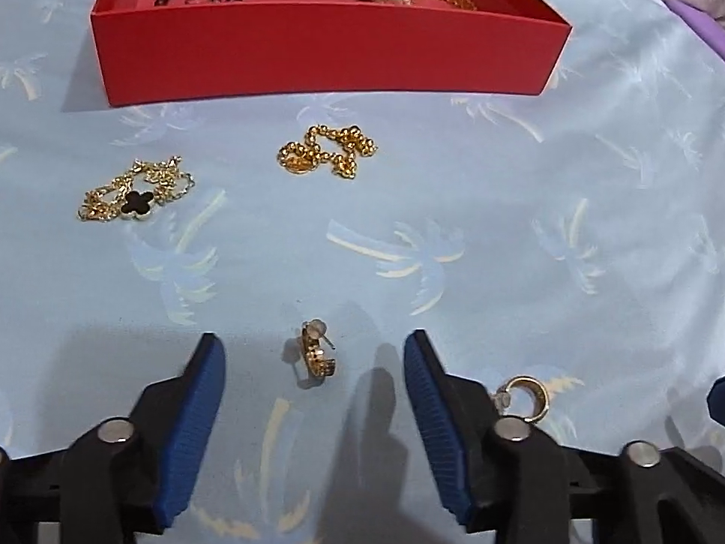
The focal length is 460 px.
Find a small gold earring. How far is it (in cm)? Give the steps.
Position in the image: (320, 365)
Edges: (307, 322), (327, 376)
Span in the image = √((327 - 307)² + (376 - 322)²) = 58 px
True span ≈ 1.7 cm
Distance = focal length · true span / span in the image = 460 · 1.7 / 58 = 13.5 cm
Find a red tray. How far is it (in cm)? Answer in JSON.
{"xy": [292, 36], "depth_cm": 19.2}
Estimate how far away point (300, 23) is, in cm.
18.7
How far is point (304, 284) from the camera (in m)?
0.152
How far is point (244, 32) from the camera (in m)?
0.186
